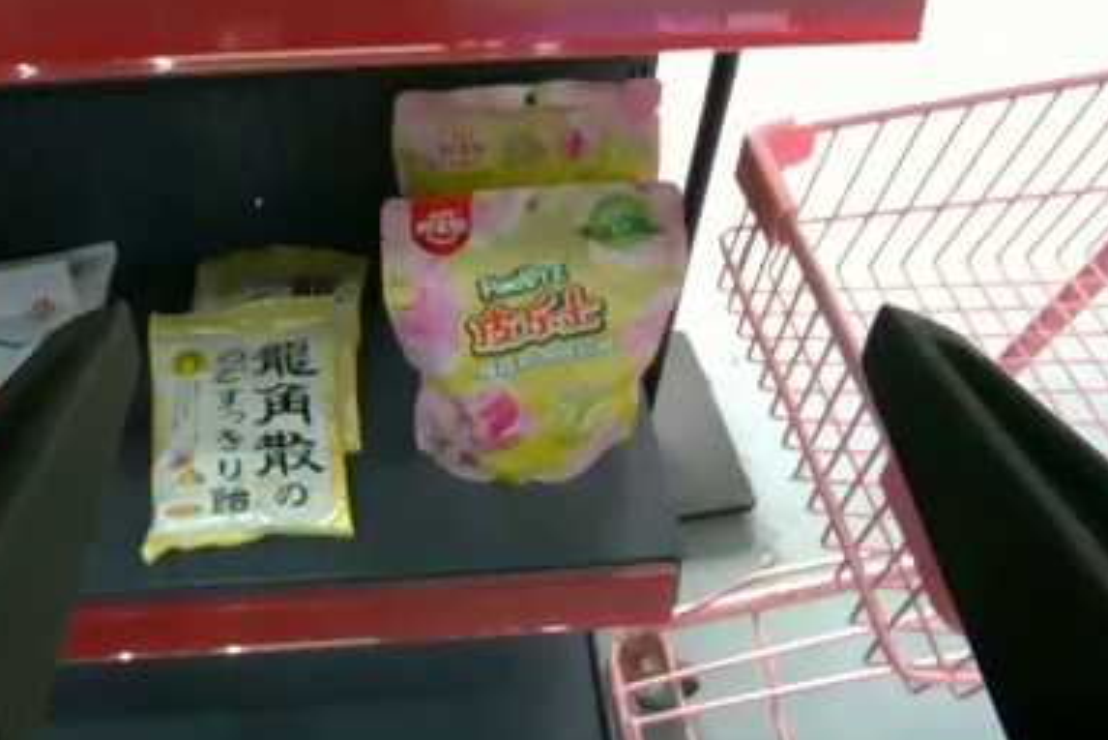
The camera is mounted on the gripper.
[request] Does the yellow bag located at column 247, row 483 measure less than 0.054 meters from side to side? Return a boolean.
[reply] false
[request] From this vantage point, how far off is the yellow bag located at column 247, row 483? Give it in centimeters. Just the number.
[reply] 61.7
